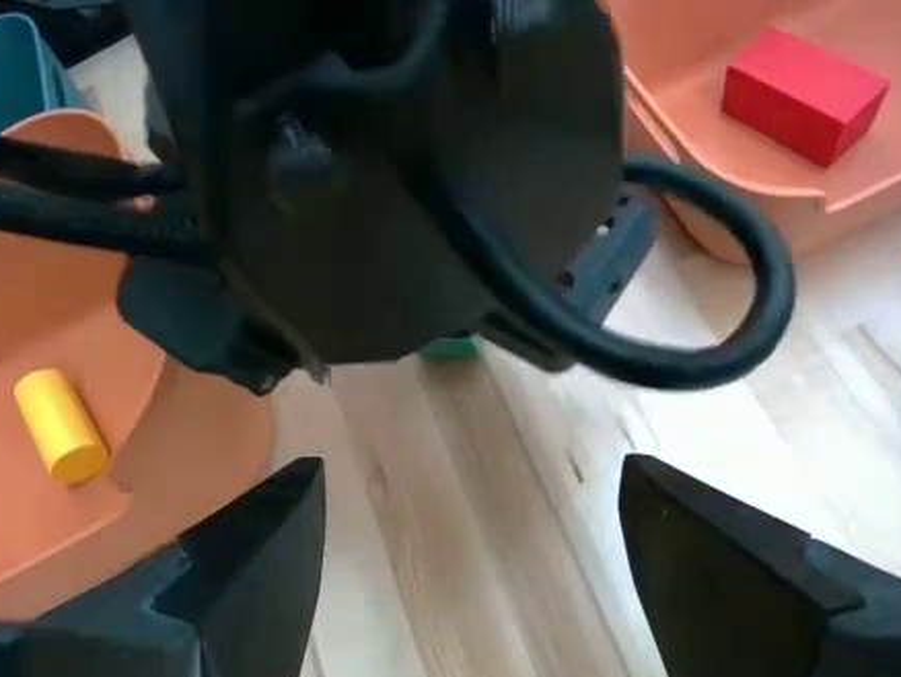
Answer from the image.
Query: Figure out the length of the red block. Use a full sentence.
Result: End to end, the red block spans about 6.7cm.
